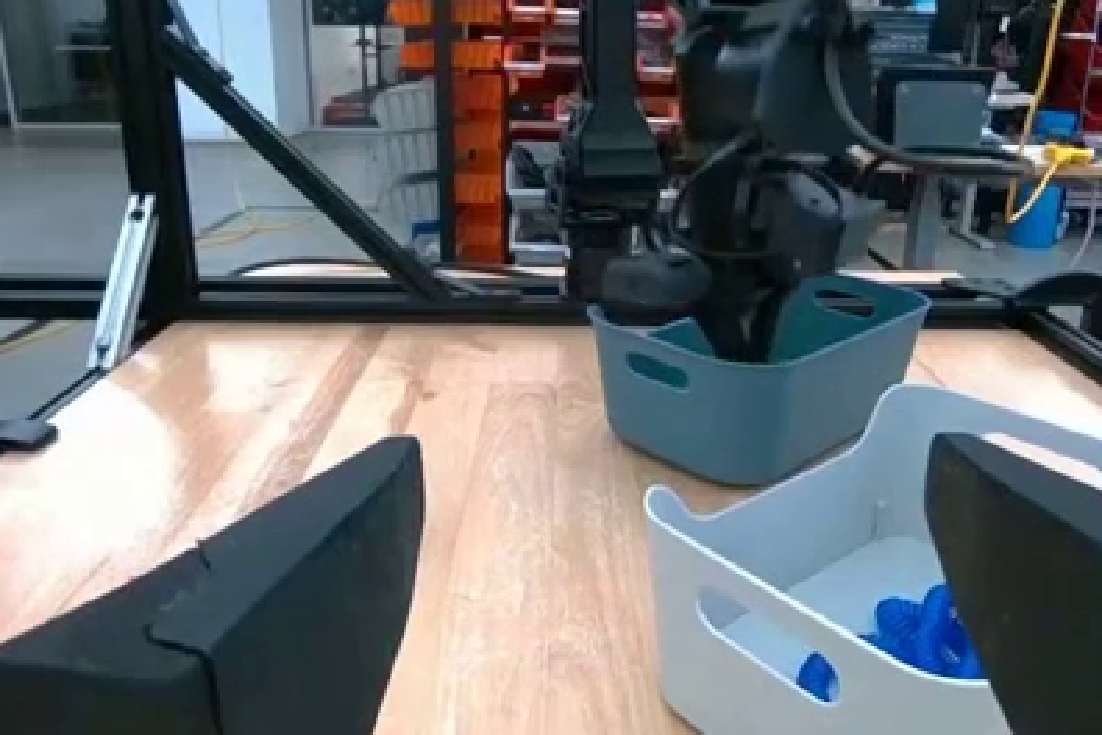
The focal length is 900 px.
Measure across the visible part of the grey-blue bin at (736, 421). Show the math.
Real size: about 18.6 cm
Edge pixels: (608, 405), (909, 366)
Apparent size = sqrt((909 - 608)^2 + (405 - 366)^2) = 304 px
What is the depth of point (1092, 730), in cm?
7.6
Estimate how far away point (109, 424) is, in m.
0.558
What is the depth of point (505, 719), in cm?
32.6
